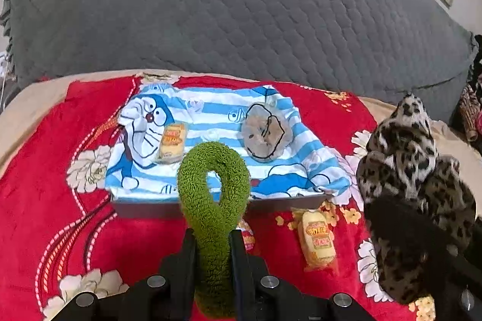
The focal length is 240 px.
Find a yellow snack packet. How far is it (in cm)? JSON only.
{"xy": [172, 142], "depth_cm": 36.5}
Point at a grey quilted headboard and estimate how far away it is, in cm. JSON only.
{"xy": [219, 2], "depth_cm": 51.0}
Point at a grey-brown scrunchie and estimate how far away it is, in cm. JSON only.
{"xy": [265, 135], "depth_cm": 38.5}
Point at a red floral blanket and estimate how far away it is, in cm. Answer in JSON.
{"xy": [29, 200], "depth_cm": 27.3}
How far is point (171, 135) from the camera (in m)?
0.376
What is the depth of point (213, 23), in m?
0.550
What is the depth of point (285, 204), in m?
0.317
